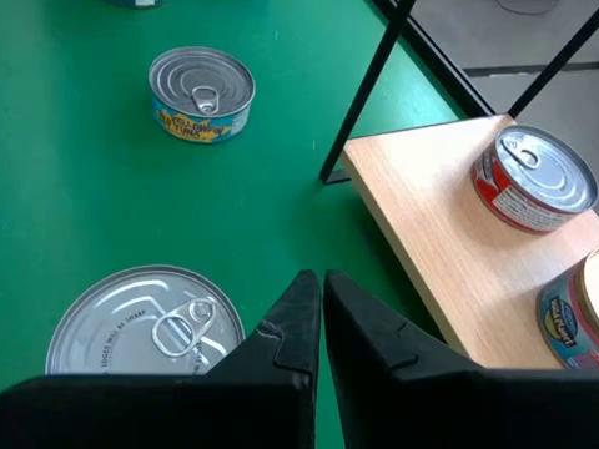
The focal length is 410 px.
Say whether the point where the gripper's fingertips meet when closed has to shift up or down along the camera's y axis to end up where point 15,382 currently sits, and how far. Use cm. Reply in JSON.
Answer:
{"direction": "down", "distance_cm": 6.8}

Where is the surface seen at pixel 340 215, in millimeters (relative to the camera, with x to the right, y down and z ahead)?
(33, -8, 334)

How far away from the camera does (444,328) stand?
0.26m

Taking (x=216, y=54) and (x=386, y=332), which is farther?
(x=216, y=54)

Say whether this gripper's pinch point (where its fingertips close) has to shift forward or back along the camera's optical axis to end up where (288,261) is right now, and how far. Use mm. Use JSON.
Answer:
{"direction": "forward", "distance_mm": 189}

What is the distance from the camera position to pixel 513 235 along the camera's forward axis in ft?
1.00

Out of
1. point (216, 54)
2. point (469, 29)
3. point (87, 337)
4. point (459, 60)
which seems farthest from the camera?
point (469, 29)

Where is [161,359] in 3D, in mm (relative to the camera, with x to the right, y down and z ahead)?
(-63, 62, 184)

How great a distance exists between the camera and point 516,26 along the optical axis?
257.3 centimetres

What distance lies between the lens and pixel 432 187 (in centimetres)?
31.1

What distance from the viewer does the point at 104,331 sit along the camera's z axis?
0.604 ft

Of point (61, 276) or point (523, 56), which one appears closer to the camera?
point (61, 276)

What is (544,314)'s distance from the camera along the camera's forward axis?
0.863ft

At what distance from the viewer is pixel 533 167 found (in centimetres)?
30.5

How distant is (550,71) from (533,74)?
92.13 inches

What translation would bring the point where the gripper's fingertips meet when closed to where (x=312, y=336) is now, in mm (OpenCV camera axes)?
(-6, 1, -40)

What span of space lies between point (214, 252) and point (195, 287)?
0.08m

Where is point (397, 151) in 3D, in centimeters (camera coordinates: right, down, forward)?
(7.8, -5.8, 32.3)

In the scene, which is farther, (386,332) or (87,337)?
(87,337)

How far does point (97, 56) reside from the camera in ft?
1.18

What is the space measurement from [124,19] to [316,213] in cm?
27.9

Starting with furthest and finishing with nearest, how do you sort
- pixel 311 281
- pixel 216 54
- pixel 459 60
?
pixel 459 60
pixel 216 54
pixel 311 281

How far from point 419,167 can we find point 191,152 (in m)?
0.18

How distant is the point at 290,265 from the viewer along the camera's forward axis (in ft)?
0.97

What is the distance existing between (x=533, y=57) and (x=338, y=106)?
2552 millimetres

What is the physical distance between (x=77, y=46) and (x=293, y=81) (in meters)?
0.20

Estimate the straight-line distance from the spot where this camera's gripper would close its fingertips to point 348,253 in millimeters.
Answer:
209
